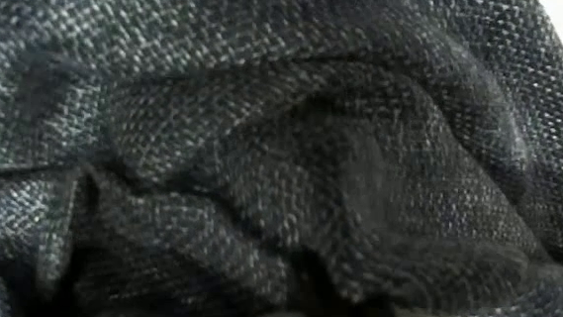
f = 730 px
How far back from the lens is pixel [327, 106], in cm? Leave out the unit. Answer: 20.8
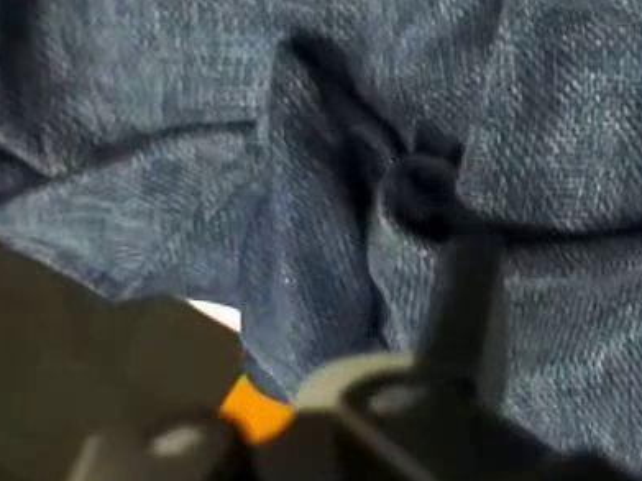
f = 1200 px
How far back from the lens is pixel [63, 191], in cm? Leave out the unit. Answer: 57.5
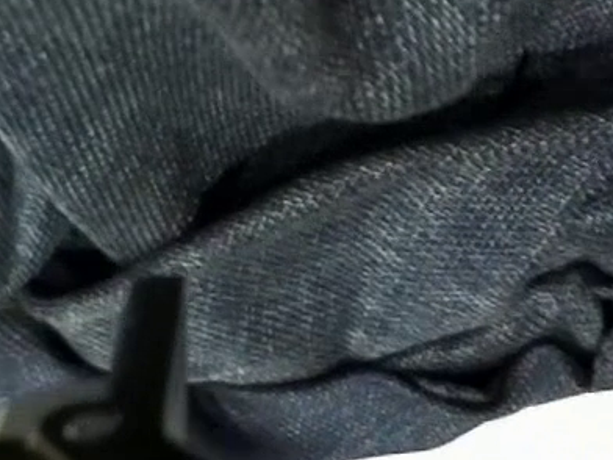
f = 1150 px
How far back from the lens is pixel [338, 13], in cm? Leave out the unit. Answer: 30.2
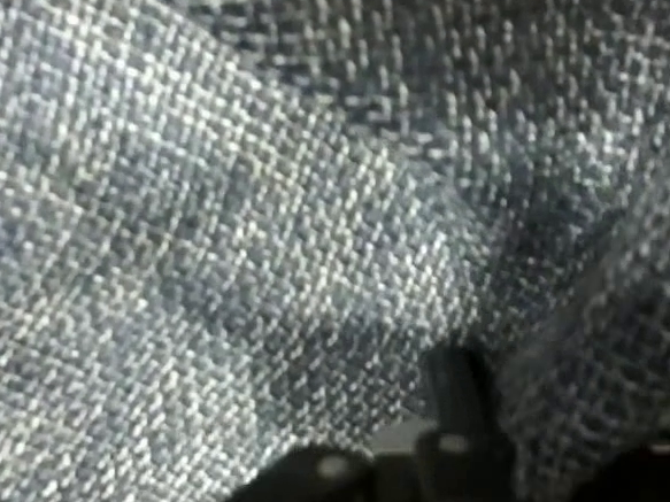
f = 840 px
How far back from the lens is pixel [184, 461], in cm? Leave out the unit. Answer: 17.3
